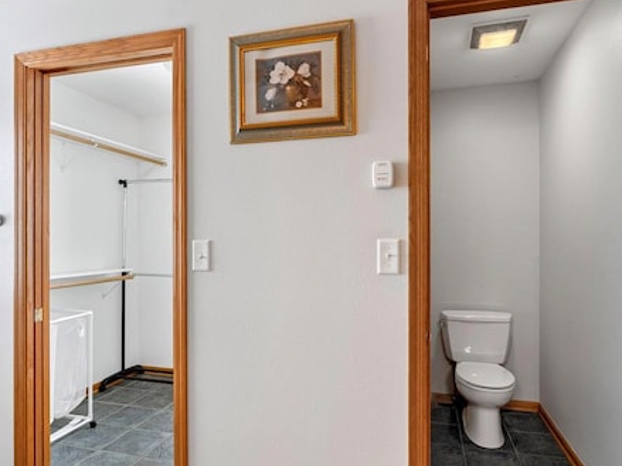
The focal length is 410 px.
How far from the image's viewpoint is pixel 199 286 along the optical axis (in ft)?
5.30

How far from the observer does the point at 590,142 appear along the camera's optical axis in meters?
2.15

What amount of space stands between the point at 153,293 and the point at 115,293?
34 centimetres

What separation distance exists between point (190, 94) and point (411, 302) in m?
1.16

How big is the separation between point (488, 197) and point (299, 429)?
2.42 meters

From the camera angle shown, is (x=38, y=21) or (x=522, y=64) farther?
(x=522, y=64)

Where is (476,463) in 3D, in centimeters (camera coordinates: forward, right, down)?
(230, 96, 134)

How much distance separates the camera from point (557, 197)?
2.66 m

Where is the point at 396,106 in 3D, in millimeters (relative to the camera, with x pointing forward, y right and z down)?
(1429, 292, -430)

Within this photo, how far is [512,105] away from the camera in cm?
315

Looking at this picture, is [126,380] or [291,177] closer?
[291,177]

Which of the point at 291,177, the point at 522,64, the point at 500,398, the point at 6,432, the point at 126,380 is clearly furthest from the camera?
the point at 126,380

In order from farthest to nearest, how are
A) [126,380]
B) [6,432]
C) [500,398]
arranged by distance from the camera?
1. [126,380]
2. [500,398]
3. [6,432]

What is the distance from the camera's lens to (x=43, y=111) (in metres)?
1.96

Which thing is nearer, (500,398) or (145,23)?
(145,23)

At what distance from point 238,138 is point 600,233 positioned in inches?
70.1

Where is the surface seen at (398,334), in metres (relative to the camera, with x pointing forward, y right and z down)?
(1.40, 0.30, 0.35)

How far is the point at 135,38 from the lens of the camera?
1.73 meters

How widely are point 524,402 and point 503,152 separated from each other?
1917 millimetres

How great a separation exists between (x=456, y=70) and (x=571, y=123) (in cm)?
88

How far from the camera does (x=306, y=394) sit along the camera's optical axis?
1480 millimetres

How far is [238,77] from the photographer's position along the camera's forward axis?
1.59 metres

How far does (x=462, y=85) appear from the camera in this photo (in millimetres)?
3222
